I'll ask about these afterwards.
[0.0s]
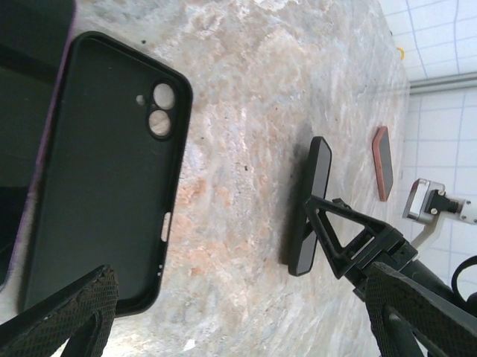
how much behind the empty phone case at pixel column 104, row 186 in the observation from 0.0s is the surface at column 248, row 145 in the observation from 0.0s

Roughly 10.1 centimeters.

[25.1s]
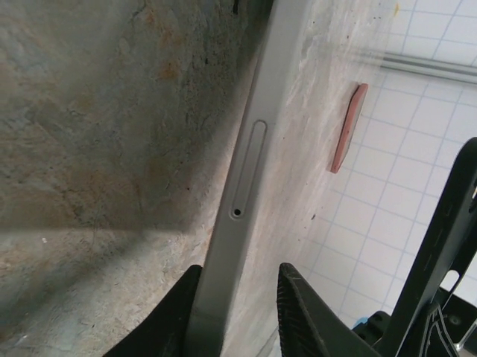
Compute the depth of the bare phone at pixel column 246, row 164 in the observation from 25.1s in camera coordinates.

Close to 7.2 centimeters.

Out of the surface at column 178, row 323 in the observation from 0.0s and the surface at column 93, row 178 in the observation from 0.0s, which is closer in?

I'd say the surface at column 93, row 178 in the observation from 0.0s.

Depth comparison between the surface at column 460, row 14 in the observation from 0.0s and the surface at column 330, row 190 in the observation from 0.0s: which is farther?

The surface at column 460, row 14 in the observation from 0.0s, I'd say.

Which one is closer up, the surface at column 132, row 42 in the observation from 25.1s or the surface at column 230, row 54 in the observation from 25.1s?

The surface at column 132, row 42 in the observation from 25.1s, it seems.

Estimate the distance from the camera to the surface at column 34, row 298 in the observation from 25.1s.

6.7 centimeters.

